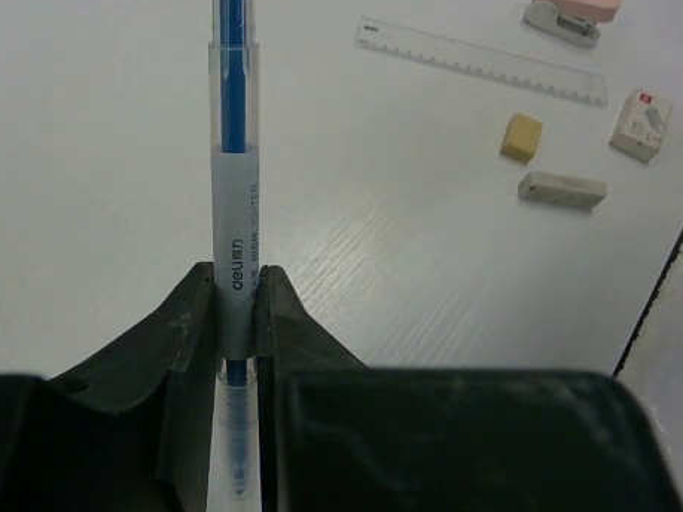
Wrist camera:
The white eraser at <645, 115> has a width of 3cm.
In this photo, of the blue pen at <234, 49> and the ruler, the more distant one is the ruler.
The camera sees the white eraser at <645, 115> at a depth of 44cm.
